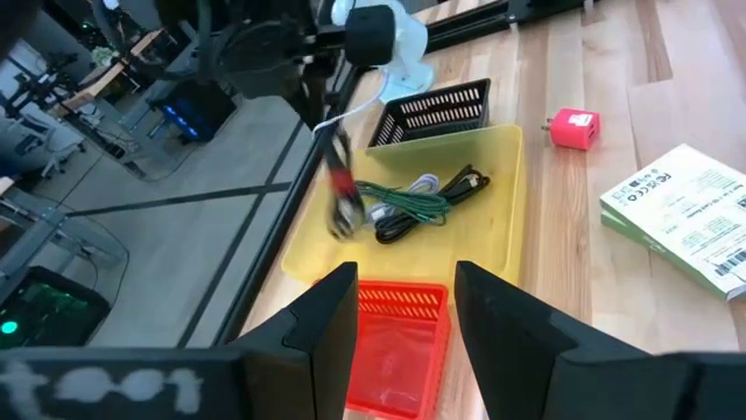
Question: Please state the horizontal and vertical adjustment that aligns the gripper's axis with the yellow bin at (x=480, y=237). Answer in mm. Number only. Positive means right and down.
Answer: (102, 107)

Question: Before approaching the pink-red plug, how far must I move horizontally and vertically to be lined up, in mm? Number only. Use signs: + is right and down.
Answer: (199, -5)

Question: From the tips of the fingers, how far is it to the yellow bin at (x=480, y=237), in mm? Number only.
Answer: 313

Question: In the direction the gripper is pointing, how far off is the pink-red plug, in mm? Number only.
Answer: 308

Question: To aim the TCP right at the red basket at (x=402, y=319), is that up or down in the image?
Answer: down

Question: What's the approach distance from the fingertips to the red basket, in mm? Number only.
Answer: 227

